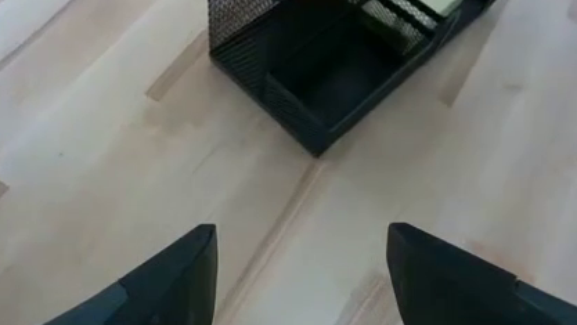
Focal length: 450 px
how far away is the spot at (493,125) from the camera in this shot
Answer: Maybe 312mm.
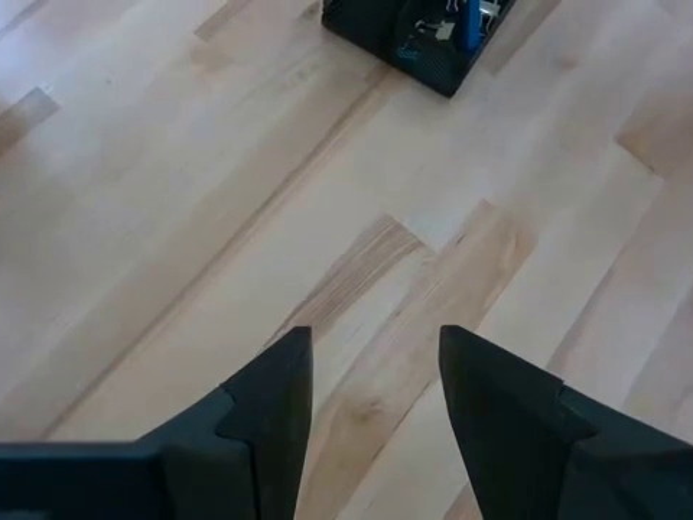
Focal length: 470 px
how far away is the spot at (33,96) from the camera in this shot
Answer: Maybe 291mm.
